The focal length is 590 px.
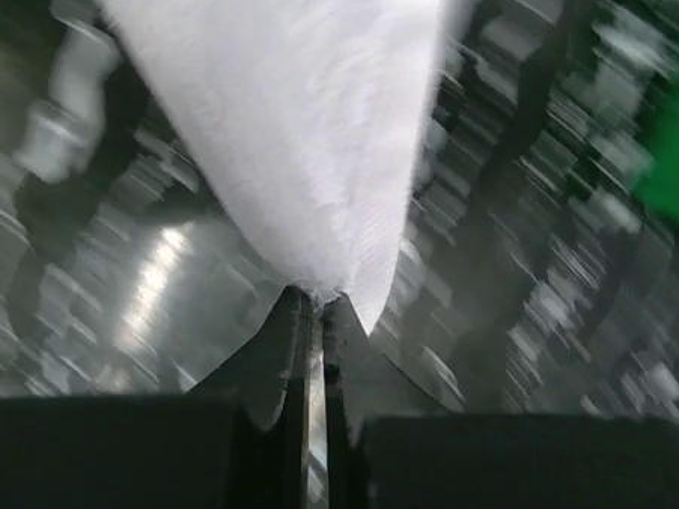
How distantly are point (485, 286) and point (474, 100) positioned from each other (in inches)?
3.53

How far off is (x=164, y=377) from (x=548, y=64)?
213 mm

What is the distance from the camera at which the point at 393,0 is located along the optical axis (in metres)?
0.22

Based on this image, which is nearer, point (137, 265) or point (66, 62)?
point (66, 62)

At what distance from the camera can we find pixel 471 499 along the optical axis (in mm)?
31

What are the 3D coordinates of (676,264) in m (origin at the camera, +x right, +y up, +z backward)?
(0.189, -0.005, -0.331)

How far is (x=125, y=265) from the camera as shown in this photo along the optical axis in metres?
0.22

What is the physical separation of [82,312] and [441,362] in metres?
0.17

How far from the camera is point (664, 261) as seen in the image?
1.073 feet

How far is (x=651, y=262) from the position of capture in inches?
12.73

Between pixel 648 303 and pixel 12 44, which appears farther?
pixel 648 303

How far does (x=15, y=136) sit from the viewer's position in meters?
0.19

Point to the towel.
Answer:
(280, 60)

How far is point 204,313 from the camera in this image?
23.7 cm

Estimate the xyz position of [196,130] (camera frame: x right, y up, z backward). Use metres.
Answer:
(-0.052, 0.045, -0.209)

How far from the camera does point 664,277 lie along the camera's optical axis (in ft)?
1.09

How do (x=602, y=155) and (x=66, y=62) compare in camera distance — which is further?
(x=602, y=155)

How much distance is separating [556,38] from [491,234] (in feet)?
0.30
